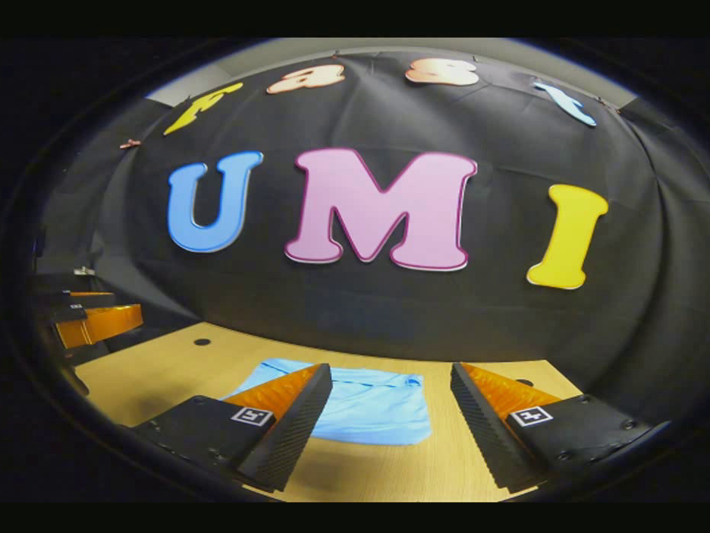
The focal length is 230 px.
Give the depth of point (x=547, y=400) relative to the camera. 2.2 in
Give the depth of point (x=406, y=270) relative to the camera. 18.4 in
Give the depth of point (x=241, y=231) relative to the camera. 19.9 in
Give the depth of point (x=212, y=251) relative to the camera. 21.2 in
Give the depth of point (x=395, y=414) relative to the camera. 13.9 in
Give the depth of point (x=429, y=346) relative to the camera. 20.6 in
